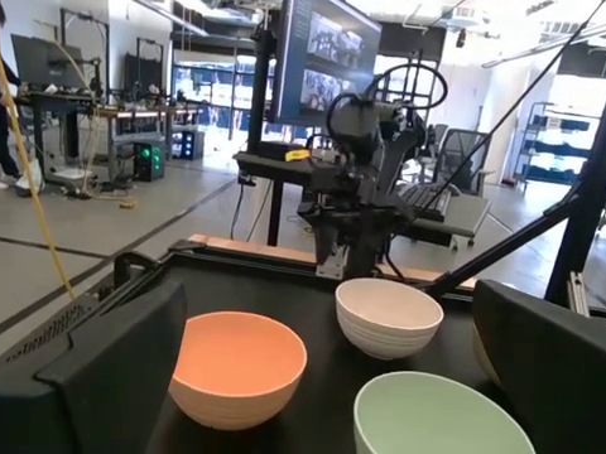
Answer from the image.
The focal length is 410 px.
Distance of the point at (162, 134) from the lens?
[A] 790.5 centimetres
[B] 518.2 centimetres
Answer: B
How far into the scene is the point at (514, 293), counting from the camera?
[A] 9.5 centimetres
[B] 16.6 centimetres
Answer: A
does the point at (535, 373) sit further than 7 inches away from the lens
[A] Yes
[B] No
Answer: B
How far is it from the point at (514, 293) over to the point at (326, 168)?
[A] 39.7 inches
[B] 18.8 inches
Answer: B
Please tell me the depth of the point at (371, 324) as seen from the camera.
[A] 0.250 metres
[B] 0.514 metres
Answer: B
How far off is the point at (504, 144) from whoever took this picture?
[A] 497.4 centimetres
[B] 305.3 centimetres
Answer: A
